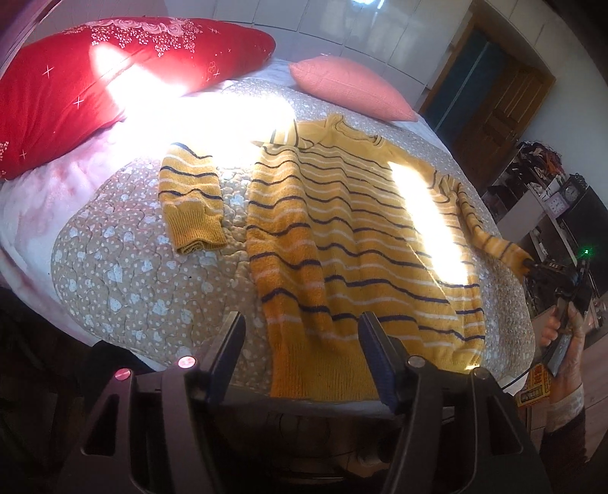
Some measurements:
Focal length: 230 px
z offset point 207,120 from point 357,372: 7.7 inches
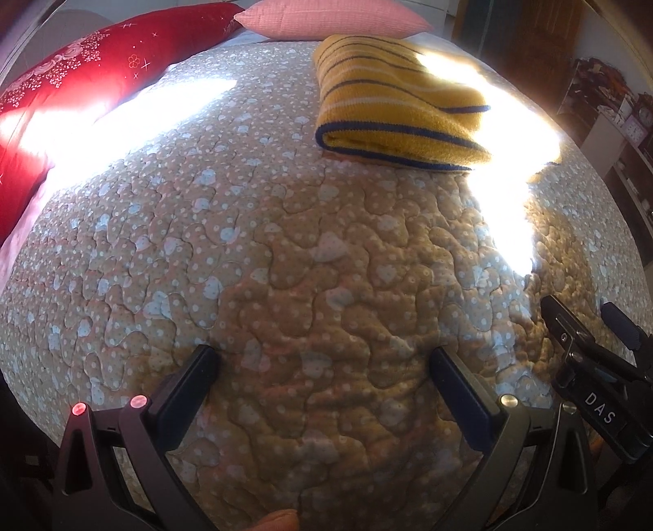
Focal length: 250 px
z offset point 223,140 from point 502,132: 1.9 inches
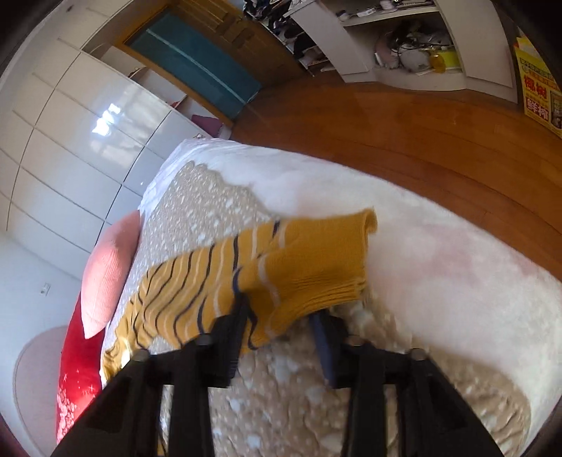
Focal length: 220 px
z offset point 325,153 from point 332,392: 37.7 inches
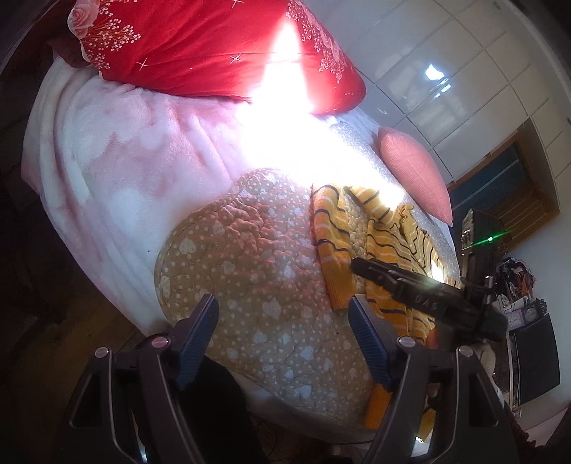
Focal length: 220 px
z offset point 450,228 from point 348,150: 87.9 inches
